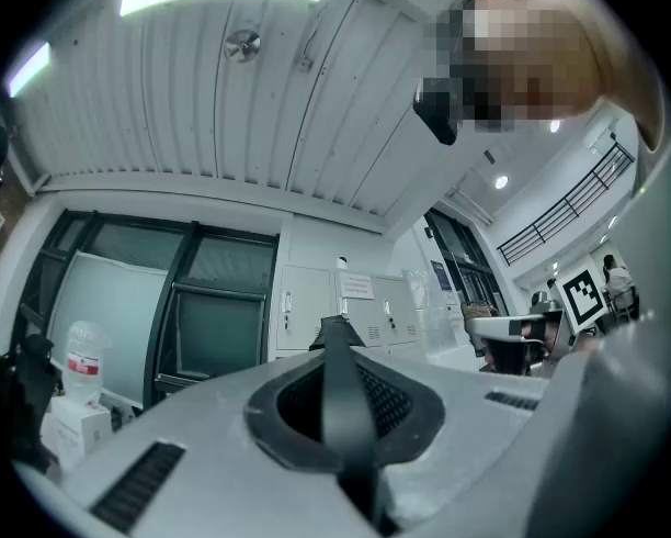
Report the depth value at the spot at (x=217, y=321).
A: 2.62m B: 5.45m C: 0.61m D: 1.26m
D
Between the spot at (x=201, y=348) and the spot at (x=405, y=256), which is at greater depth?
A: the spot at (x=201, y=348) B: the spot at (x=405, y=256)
B
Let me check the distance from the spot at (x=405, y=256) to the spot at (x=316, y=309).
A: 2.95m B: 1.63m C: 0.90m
B
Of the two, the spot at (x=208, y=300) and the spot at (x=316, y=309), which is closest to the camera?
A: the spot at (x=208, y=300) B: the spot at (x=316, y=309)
B
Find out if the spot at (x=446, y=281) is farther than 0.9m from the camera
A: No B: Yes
B
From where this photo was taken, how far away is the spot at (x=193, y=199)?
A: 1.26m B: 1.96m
A
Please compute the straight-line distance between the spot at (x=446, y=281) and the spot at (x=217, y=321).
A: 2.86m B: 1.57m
A
